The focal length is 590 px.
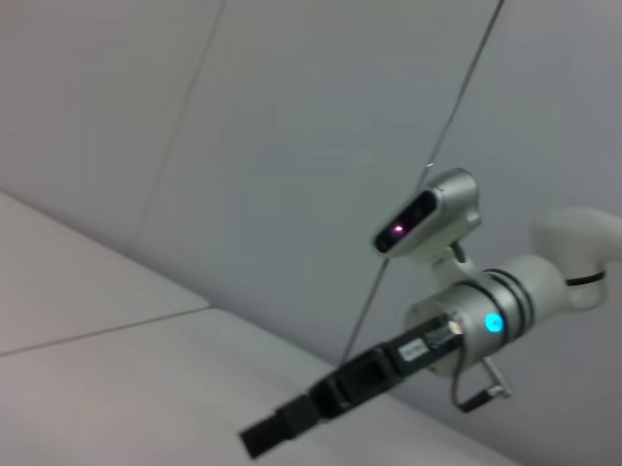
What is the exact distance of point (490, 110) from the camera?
75.4cm

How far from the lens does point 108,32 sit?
0.911 metres

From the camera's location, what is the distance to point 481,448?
2.410 ft

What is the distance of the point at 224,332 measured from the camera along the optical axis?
769 millimetres

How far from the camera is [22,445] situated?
0.393 metres

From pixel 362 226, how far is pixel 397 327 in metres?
0.144

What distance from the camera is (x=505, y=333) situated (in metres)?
0.466

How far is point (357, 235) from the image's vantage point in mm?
811

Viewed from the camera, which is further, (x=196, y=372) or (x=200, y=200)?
(x=200, y=200)

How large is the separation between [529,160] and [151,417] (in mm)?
536

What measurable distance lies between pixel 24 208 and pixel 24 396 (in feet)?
1.889

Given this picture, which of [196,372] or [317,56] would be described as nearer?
[196,372]

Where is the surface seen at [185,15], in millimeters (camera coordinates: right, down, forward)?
(-175, -325, 877)

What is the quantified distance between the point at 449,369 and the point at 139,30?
0.703m

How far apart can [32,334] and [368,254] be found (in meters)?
0.430

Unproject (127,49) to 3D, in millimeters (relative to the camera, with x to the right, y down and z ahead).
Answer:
(-267, -282, 903)

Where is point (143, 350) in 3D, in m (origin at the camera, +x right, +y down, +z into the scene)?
(-0.166, 0.119, 0.612)

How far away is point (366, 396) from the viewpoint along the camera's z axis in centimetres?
40.1

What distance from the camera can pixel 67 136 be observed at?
0.940 m

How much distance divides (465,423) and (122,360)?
0.454 meters
